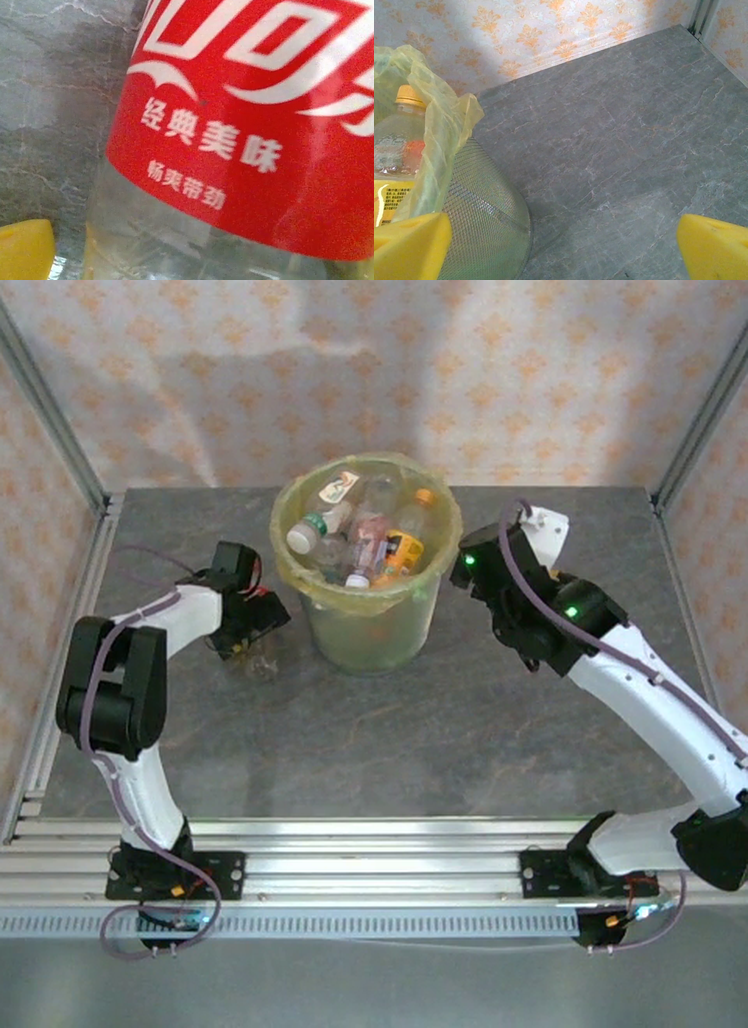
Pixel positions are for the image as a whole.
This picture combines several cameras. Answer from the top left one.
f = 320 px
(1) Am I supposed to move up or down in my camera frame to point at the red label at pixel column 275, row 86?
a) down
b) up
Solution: b)
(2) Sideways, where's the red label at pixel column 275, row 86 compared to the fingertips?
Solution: 1.4 cm right
